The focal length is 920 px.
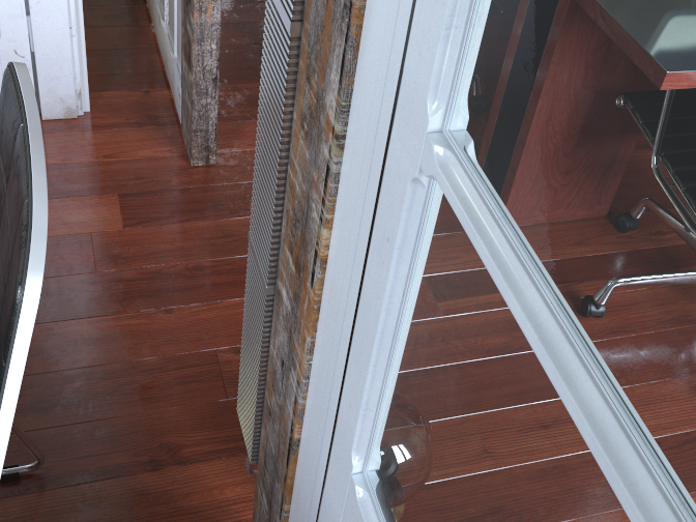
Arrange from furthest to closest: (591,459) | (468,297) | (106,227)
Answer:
(106,227), (468,297), (591,459)

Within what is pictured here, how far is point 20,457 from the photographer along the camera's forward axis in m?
1.80

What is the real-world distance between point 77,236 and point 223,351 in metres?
0.51

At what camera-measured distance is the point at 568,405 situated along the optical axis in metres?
0.54

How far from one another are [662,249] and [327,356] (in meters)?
0.62

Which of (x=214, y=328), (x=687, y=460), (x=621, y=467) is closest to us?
(x=687, y=460)

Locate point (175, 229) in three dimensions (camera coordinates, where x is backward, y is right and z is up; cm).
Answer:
(-233, -44, 8)

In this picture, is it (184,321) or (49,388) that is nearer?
(49,388)

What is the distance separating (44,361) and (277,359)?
90 cm

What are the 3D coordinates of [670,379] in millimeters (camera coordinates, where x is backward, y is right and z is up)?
(-463, 163, -60)

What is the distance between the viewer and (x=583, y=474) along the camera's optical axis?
56 centimetres

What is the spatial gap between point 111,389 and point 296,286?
0.96 m

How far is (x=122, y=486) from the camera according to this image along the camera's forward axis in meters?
1.78

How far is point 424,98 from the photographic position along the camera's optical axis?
2.27 ft

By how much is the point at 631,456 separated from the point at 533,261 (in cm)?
14

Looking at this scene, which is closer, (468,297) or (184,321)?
(468,297)

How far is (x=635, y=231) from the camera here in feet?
1.56

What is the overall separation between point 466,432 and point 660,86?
358 mm

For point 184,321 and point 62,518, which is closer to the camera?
point 62,518

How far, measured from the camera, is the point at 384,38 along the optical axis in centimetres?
76

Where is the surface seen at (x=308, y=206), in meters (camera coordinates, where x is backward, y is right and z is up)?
(-1.02, -0.04, 0.06)

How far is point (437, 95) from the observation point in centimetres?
68

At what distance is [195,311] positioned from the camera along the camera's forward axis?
6.99ft
